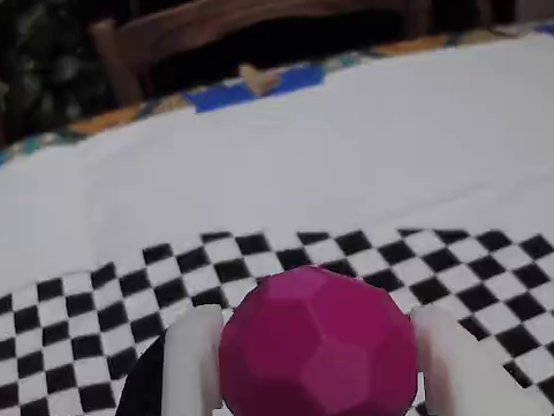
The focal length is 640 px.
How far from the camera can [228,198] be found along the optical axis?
17.46 inches

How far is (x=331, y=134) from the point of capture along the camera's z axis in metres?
0.505

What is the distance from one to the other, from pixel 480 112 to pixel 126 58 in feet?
1.182

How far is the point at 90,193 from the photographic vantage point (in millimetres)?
474

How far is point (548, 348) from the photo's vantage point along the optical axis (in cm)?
30.1

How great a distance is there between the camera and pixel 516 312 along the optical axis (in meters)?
0.326

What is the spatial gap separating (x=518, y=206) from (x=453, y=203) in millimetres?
46

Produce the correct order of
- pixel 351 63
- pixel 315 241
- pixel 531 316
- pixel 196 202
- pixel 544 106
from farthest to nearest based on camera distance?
pixel 351 63 → pixel 544 106 → pixel 196 202 → pixel 315 241 → pixel 531 316

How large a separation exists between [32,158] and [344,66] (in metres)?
0.316

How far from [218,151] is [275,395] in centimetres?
40.6

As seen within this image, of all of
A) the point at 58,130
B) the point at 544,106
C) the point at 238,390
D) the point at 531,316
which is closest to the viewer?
the point at 238,390

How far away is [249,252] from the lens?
1.285 feet

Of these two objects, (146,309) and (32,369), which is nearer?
(32,369)

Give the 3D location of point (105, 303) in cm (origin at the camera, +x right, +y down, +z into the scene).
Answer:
(-10.8, 5.8, 37.3)

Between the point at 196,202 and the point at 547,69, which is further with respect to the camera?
the point at 547,69

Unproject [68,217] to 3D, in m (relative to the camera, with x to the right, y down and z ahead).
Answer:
(-0.159, 0.006, 0.451)

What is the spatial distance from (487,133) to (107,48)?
38.2 centimetres

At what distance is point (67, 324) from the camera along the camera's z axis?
36.1cm

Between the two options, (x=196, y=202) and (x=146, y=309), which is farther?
(x=196, y=202)

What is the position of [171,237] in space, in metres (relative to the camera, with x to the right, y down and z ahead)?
(-0.071, 0.019, 0.412)

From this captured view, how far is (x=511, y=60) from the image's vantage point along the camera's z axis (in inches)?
23.69

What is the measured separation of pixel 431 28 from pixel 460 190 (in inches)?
12.56

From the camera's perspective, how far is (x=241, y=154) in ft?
1.613
